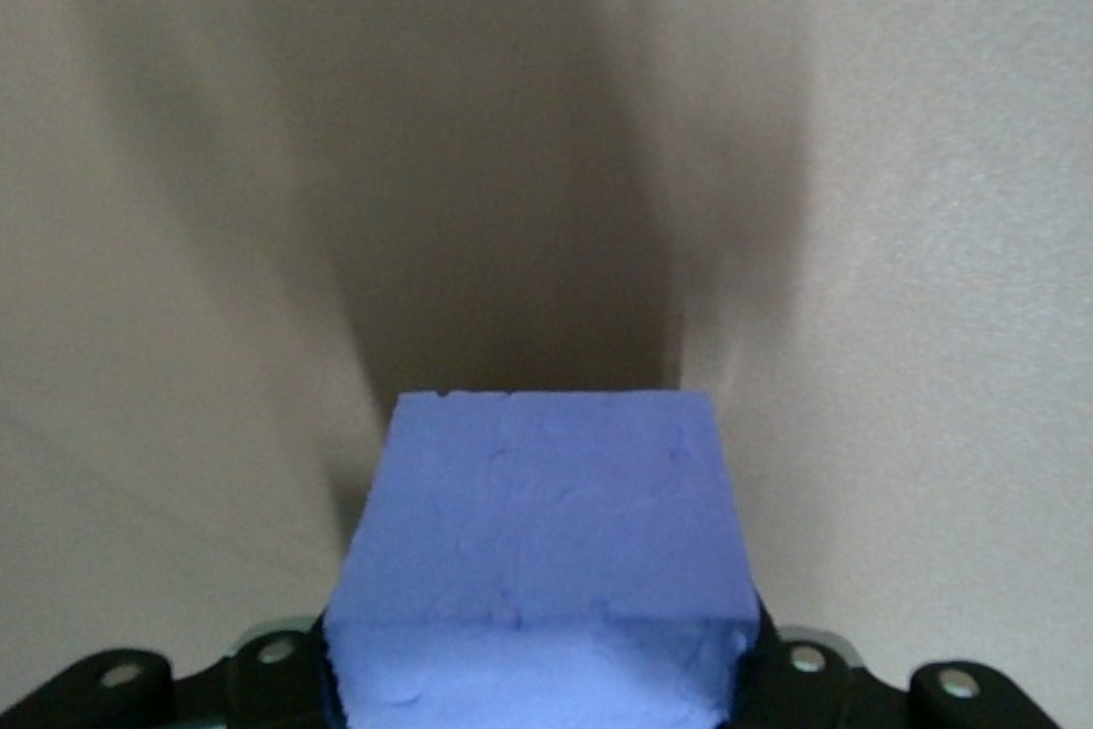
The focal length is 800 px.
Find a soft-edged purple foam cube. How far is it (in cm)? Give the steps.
Pixel: (541, 621)
Edges: (337, 588), (752, 588)
Apparent size = 752 - 337 = 415 px
Physical size ≈ 5.8 cm
Depth = focal length * physical size / apparent size = 800 * 5.8 / 415 = 11.2 cm
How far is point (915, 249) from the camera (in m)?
0.158
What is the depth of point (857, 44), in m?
0.143
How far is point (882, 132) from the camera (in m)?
0.149
